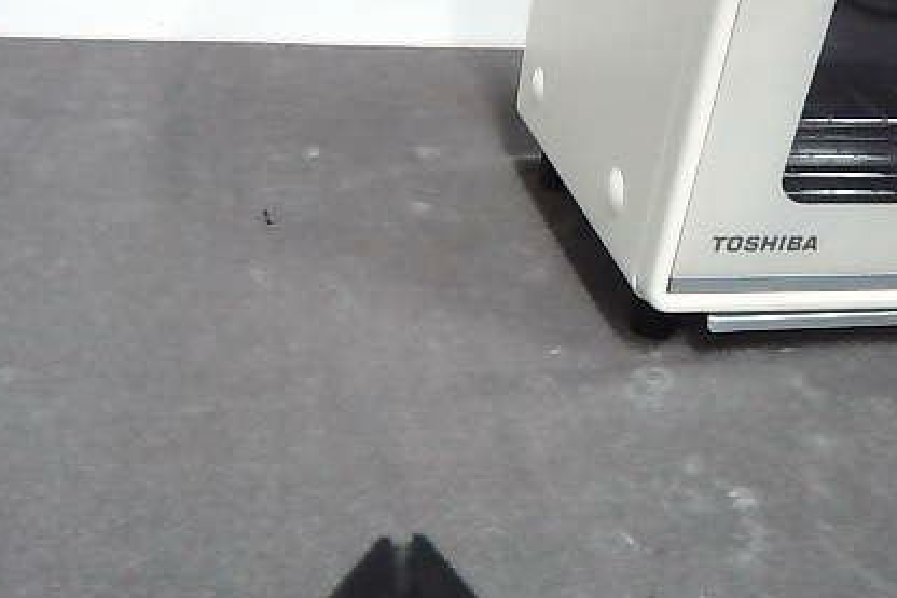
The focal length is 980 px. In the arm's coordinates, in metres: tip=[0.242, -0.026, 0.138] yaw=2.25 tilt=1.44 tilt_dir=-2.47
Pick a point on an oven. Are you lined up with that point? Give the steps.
Oven: at (777, 48)
Where the gripper would land if lowered vertically: below the image
Error right in the image ~ 0.120 m
Error up in the image ~ 0.231 m
Image right, in the arm's axes = (cos(yaw), sin(yaw)) = (cos(2.25), sin(2.25)) = (-0.628, 0.778)
Image up, in the arm's axes = (-sin(yaw), cos(yaw)) = (-0.778, -0.628)
Move = error right * image right + error up * image up = 0.120 * (-0.628, 0.778) + 0.231 * (-0.778, -0.628) = (-0.255, -0.052) m
Target = tip + move = (0.242, -0.026) + (-0.255, -0.052) = (-0.013, -0.078) m
Distance to move = sqrt((-0.255)**2 + (-0.052)**2) = 0.260 m
Lined up (within 0.02 m)? 0.260 >= 0.02, so no
